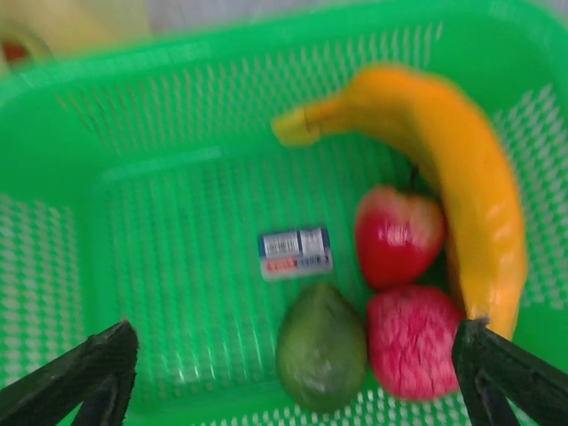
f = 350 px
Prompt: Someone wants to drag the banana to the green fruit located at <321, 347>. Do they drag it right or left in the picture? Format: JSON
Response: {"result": "left"}

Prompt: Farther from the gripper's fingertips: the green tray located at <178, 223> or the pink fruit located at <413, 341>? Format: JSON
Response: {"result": "green tray"}

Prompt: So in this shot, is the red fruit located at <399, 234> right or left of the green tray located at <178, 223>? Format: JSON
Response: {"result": "right"}

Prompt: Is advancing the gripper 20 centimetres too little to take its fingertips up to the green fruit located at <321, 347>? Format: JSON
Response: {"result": false}

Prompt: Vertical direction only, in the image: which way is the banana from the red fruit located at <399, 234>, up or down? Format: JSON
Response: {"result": "up"}

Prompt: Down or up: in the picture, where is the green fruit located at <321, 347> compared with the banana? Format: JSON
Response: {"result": "down"}

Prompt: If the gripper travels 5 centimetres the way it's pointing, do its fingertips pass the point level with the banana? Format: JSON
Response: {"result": false}

